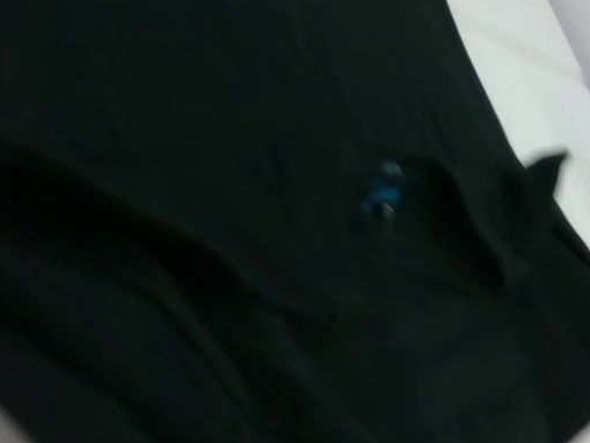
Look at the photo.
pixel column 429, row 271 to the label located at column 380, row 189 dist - 5.3 cm.
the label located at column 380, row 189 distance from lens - 38.5 cm.
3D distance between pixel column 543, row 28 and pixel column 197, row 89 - 65.4 cm.
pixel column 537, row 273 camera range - 48.7 cm.
